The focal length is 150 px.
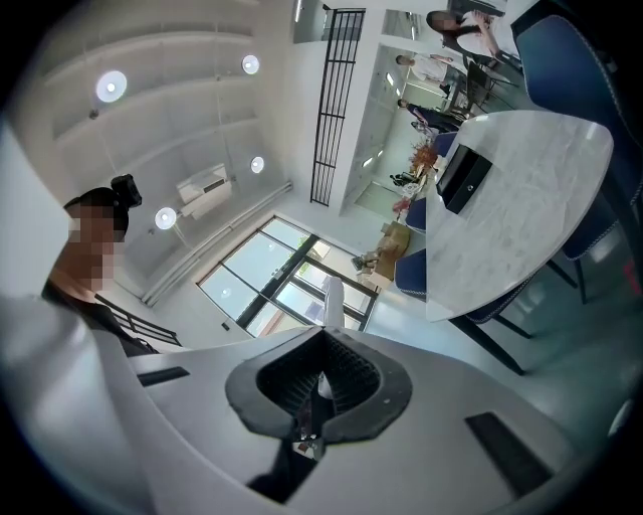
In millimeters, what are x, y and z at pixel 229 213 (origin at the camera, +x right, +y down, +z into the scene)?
(-2884, -1191, 4138)

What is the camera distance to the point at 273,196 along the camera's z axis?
4.988 m

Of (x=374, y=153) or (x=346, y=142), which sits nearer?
(x=346, y=142)

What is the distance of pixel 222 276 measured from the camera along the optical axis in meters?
3.649

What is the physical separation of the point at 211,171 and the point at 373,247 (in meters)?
5.017

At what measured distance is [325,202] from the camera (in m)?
5.391

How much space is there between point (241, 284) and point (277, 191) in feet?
10.998

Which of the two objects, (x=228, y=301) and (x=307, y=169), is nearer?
(x=228, y=301)

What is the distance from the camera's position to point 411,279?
571 millimetres

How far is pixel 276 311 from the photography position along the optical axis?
134.26 inches

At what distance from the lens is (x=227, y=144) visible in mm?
3194

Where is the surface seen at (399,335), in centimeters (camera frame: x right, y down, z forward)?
(141.0, 154.6, 245.6)

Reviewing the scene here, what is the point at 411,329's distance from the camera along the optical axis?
2.279m

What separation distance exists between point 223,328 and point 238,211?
3.306 m

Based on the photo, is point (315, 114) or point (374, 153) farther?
point (374, 153)

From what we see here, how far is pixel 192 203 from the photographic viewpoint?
2926 mm

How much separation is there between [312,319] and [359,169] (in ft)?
15.197
